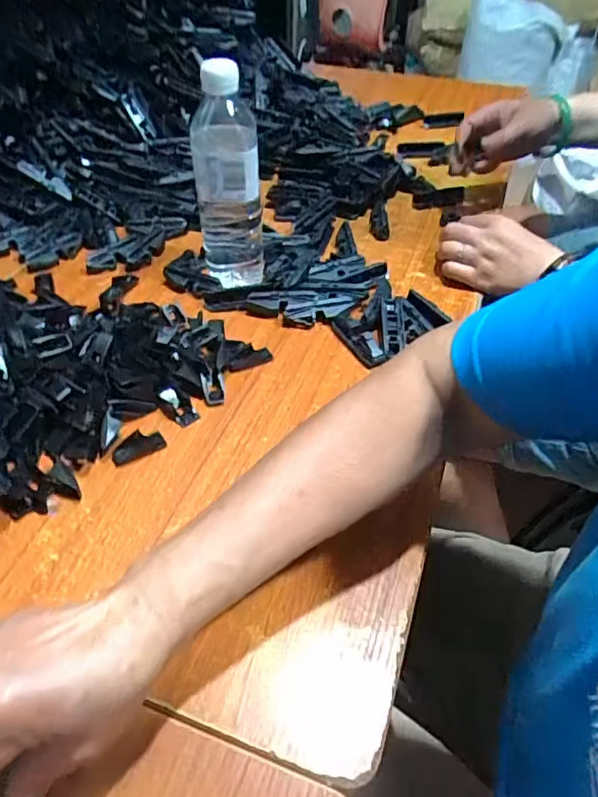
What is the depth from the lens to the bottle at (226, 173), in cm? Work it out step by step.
Edge pixels: (219, 58), (233, 288)
Physical size parallel to the image plane ≈ 22.8 cm
Apparent size = √((233 - 219)² + (288 - 58)²) = 230 px
Focal length ≈ 540 px
Distance = focal length × physical size / apparent size = 540 × 22.8 / 230 = 53.5 cm
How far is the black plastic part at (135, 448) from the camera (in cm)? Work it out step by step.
Edge pixels: (111, 458), (163, 436)
Physical size parallel to the image plane ≈ 4.6 cm
Apparent size = √((163 - 111)² + (458 - 436)²) = 56 px
Distance = focal length × physical size / apparent size = 540 × 4.6 / 56 = 44.4 cm
